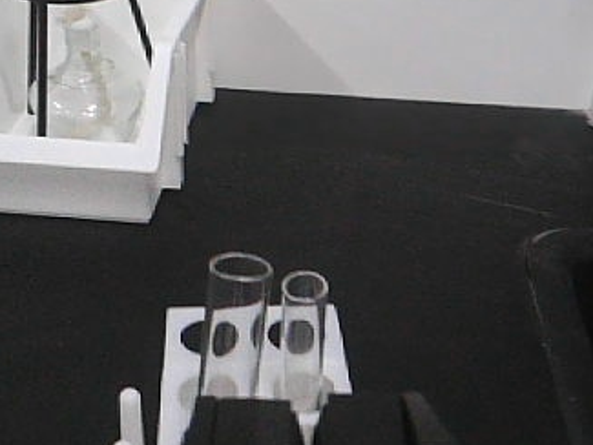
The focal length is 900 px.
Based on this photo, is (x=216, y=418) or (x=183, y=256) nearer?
(x=216, y=418)

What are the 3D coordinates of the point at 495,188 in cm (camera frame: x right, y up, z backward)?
(14.1, 2.4, -63.8)

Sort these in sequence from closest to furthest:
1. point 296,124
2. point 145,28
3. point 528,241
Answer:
1. point 528,241
2. point 145,28
3. point 296,124

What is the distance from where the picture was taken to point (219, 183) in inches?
24.89

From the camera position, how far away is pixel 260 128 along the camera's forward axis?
702 mm

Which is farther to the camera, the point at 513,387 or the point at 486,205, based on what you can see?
the point at 486,205

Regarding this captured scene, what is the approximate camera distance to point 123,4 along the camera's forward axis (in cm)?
61.7

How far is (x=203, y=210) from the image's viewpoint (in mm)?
600

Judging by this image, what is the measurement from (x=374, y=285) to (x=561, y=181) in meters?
0.192

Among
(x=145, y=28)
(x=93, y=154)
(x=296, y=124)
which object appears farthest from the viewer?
(x=296, y=124)

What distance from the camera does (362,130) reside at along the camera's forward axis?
2.315 ft

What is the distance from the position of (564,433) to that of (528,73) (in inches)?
14.62

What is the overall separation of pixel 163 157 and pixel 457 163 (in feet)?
0.729

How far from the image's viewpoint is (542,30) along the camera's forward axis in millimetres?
715

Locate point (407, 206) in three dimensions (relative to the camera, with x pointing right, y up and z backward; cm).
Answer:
(7.6, 1.1, -61.5)

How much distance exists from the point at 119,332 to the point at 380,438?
40.4 cm

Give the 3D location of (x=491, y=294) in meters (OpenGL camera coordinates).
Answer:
(0.116, -0.043, -0.538)

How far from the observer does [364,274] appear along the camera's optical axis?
21.59 inches

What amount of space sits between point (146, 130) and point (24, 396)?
17.2 centimetres

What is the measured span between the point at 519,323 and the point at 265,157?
23.6cm

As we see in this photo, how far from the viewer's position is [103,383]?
462 millimetres

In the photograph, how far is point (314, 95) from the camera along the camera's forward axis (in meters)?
0.755
